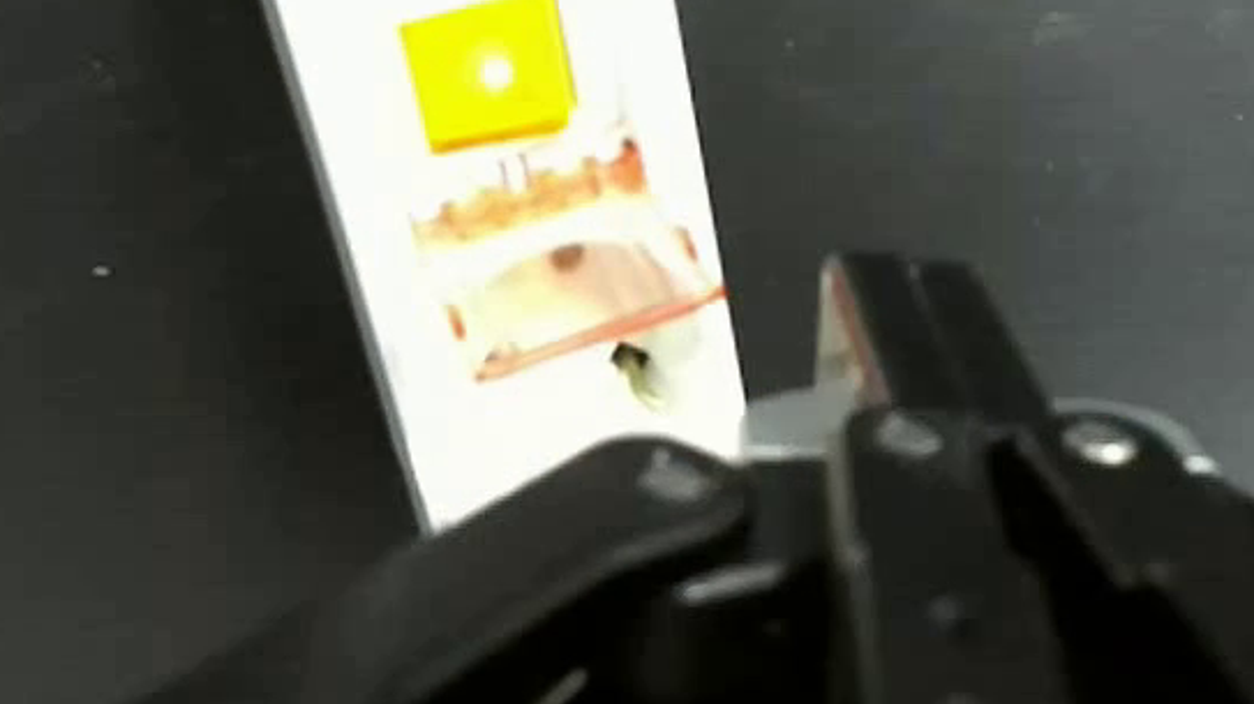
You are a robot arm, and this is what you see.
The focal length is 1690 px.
Give me the width of the bright yellow square seen at x=488, y=68, please. Answer in a sentence. The real width of the bright yellow square seen at x=488, y=68 is roughly 21 mm.
The bright yellow square seen at x=488, y=68 — depth? Answer in a sentence. Relative to the camera, the bright yellow square seen at x=488, y=68 sits at a depth of 232 mm.
